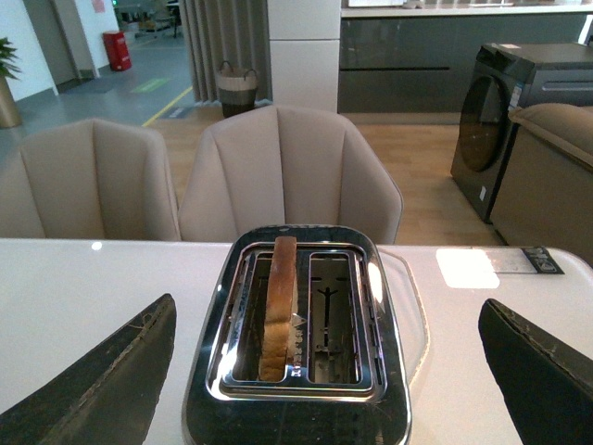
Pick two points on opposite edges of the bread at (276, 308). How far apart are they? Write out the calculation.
Actual size ≈ 2.0 cm
Edge pixels: (266, 307), (292, 310)
Apparent size = √((292 − 266)² + (310 − 307)²) = 26 px
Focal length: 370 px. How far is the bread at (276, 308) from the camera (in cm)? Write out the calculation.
Distance = focal length × actual size / apparent size = 370 × 2.0 / 26 = 28.5 cm
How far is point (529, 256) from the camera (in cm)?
67.3
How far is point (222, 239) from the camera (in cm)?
84.7
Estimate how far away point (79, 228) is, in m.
0.89
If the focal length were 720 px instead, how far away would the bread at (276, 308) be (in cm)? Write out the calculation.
Distance = focal length × actual size / apparent size = 720 × 2.0 / 26 = 55.4 cm
